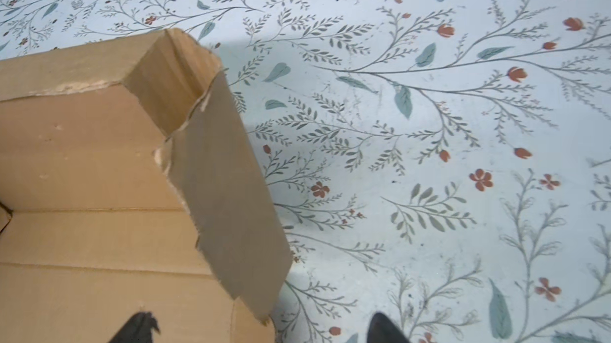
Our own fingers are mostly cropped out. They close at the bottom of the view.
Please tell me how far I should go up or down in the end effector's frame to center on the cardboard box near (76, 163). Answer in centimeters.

down 5.0 centimeters

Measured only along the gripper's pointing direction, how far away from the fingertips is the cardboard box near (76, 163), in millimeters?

174 millimeters

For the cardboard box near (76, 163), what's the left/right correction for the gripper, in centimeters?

left 14.5 centimeters

